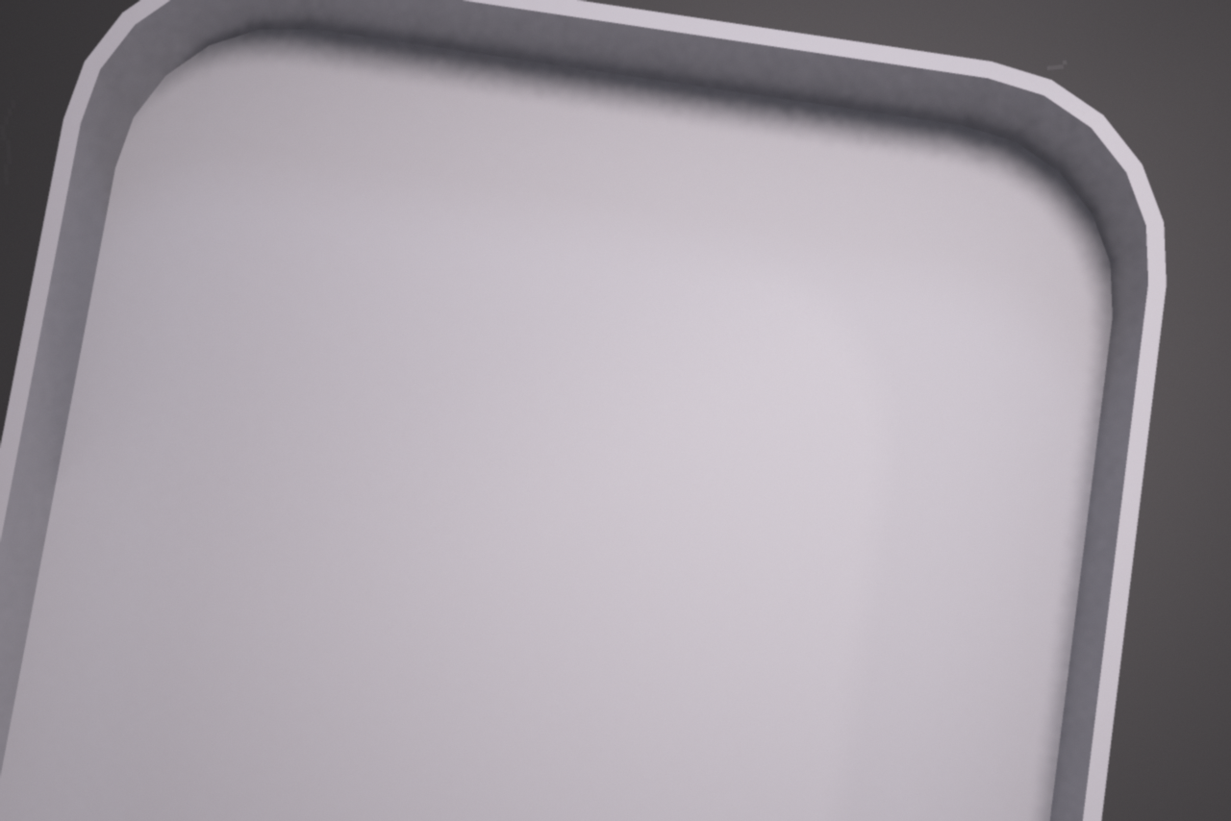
Prompt: Give the depth of the spot at (1028, 224) relative to the camera.
Response: 46.5 centimeters.

Prompt: What's the spatial distance between the spot at (263, 682) and the spot at (1017, 50)?
Response: 18.5 centimeters.

Prompt: Does the spot at (263, 682) fall at a range of less than 20 centimeters from the camera? Answer yes or no.
Response: No.

Prompt: Need depth of the spot at (699, 84) from the camera.
Response: 46.7 centimeters.

